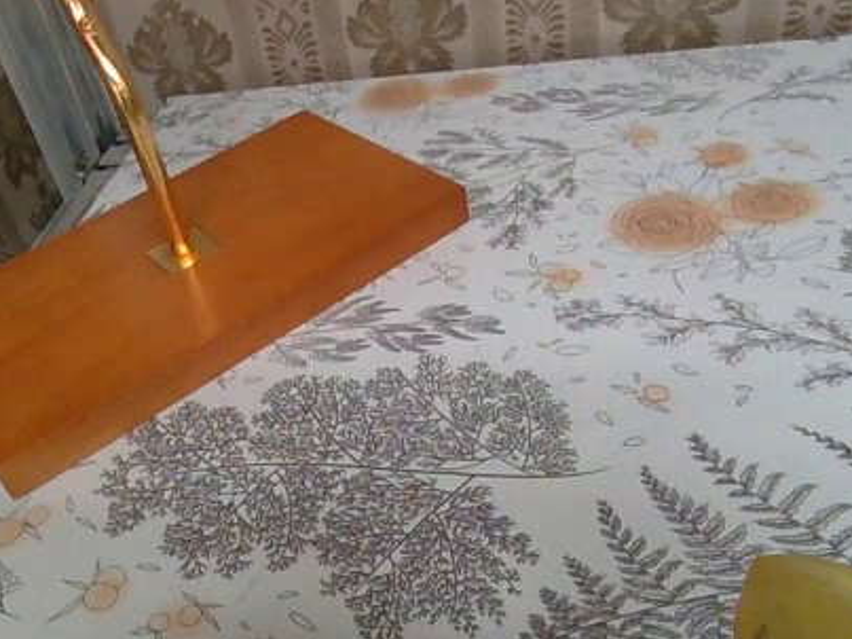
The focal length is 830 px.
Estimate depth: the orange board at x=197, y=293. It's about 12.9 inches away.
I need to line up with the orange board at x=197, y=293. How far sideways? Just about 1.8 inches to the left.
